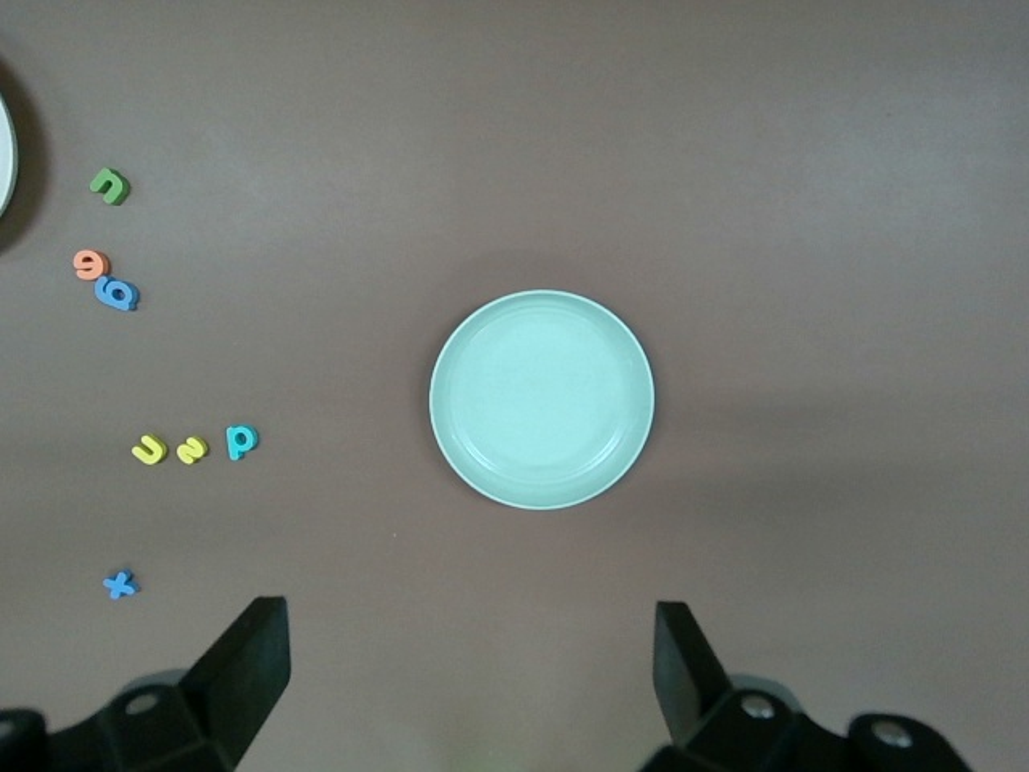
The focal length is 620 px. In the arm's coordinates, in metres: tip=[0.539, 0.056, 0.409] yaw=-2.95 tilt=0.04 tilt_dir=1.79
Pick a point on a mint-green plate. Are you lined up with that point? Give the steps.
Mint-green plate: pixel (541, 393)
Spot straight below the gripper: (501, 383)
Gap right in the picture ≈ 0.036 m
Gap up in the picture ≈ -0.009 m
Picture right, in the arm's axes = (cos(yaw), sin(yaw)) = (cos(-2.95), sin(-2.95)) = (-0.982, -0.190)
Picture up, in the arm's axes = (-sin(yaw), cos(yaw)) = (0.190, -0.982)
Move = gap right × picture right + gap up × picture up = 0.036 × (-0.982, -0.190) + (-0.009) × (0.190, -0.982) = (-0.037, 0.002) m
New position = tip + move = (0.539, 0.056) + (-0.037, 0.002) = (0.502, 0.058) m
Length of the move = √((-0.037)² + 0.002²) = 0.037 m
Lined up (within 0.02 m)? 0.037 ≥ 0.02, so no
